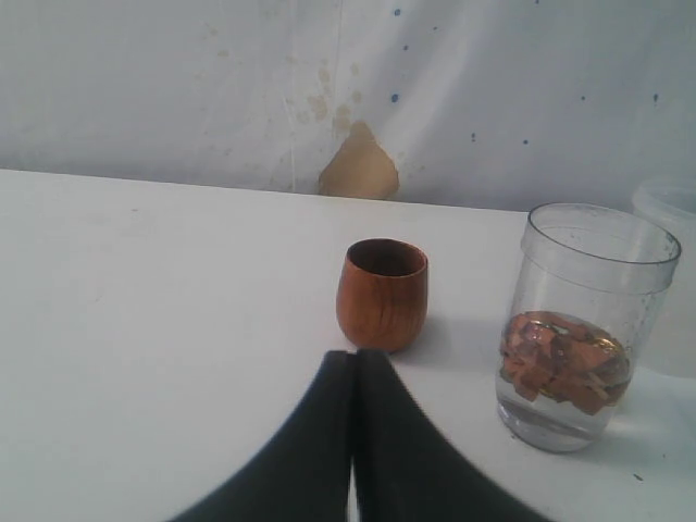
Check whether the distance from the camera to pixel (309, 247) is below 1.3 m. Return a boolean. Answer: true
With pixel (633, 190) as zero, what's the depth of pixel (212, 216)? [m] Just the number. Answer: -0.106
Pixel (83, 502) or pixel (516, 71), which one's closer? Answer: pixel (83, 502)
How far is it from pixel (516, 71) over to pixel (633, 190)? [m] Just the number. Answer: 0.248
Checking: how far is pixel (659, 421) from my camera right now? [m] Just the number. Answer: 0.393
